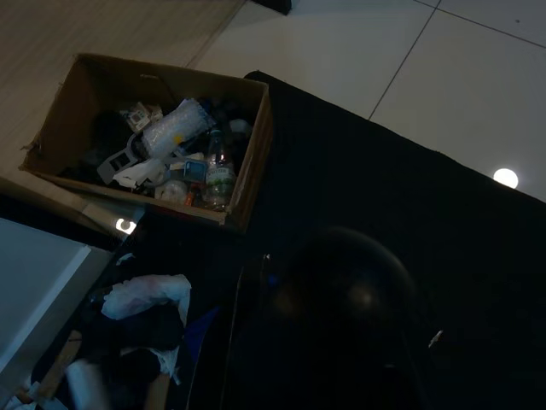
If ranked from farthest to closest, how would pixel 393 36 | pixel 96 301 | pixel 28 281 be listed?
pixel 393 36
pixel 96 301
pixel 28 281

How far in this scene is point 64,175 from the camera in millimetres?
678

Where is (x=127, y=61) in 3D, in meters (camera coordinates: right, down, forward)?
(-0.272, -0.269, 0.652)

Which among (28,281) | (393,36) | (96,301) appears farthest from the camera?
(393,36)

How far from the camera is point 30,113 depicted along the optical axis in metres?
0.83

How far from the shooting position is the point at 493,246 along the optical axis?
615mm

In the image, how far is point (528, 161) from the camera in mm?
651

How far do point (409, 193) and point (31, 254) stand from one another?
66.4 centimetres

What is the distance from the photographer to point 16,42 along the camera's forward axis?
0.91 metres

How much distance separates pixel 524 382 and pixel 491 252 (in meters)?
0.21

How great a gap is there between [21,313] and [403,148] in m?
0.76

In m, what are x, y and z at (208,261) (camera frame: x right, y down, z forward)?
(-0.121, 0.116, 0.669)

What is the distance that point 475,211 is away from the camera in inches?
25.08

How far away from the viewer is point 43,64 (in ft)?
2.88

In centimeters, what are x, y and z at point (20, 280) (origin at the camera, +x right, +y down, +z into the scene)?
(-39.9, 12.5, 54.8)

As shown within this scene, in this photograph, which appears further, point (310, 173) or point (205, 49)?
point (205, 49)

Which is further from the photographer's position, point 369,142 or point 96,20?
point 96,20

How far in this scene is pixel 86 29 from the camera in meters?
0.90

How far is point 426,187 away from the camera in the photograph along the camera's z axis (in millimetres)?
663

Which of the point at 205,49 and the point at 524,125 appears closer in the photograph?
the point at 524,125

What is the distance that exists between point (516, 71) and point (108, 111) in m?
0.88

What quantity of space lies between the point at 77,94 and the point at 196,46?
30.7 centimetres

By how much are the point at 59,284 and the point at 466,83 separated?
2.949ft
